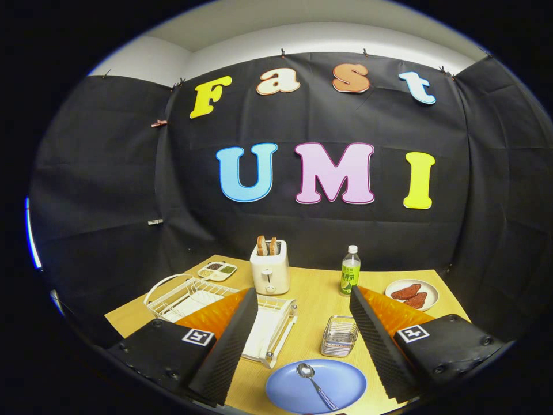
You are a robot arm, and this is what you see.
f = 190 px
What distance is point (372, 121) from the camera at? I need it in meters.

0.687m.

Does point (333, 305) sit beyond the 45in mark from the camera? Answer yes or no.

No.

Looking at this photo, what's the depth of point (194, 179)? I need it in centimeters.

96.7cm.

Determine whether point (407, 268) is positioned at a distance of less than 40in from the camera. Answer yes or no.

Yes.

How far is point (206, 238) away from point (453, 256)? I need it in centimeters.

137.2cm.

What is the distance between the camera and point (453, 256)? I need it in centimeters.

63.0cm.

